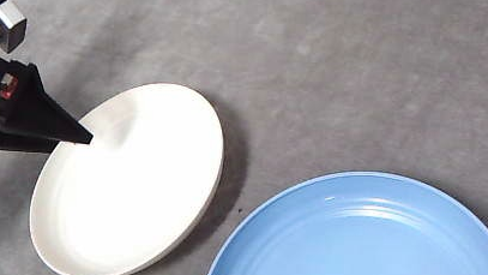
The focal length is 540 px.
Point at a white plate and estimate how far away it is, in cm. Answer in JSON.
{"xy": [118, 201], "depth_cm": 49.1}
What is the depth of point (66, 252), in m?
0.471
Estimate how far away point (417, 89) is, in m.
0.419
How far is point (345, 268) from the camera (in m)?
0.364
